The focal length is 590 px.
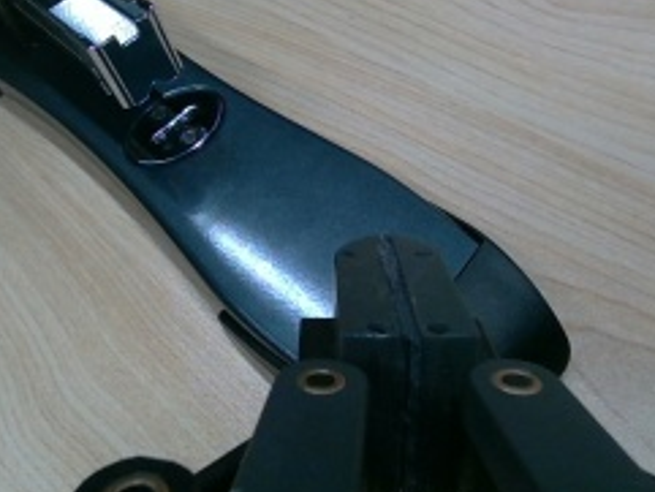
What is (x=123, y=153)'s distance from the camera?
153 millimetres

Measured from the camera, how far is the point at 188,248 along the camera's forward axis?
0.13 m

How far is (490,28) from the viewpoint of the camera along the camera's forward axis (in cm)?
17.6

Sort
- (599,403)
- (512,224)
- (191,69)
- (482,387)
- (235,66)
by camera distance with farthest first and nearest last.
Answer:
(235,66), (191,69), (512,224), (599,403), (482,387)

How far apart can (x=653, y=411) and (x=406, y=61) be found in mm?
114

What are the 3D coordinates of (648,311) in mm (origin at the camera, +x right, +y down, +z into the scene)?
(66, 13, 121)

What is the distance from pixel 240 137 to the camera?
0.487 feet

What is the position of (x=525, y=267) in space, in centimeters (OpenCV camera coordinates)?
(4.4, 0.5, 13.1)

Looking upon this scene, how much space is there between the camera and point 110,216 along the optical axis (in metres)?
0.16

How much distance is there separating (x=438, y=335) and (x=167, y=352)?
0.08m

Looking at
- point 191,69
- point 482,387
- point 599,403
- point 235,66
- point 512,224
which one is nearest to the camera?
point 482,387

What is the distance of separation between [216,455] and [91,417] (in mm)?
32

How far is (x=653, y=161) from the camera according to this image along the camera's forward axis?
0.14 metres

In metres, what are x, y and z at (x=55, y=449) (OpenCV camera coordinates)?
(-0.059, 0.044, 0.128)

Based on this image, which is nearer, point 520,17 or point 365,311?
point 365,311

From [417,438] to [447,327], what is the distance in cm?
1.5

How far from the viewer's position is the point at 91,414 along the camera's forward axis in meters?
0.13

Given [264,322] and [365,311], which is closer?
[365,311]

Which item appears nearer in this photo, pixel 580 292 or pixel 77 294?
pixel 580 292

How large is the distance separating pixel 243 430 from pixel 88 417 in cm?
3.7

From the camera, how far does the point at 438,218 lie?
0.408ft

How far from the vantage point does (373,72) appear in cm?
17.5

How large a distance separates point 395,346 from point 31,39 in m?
0.16
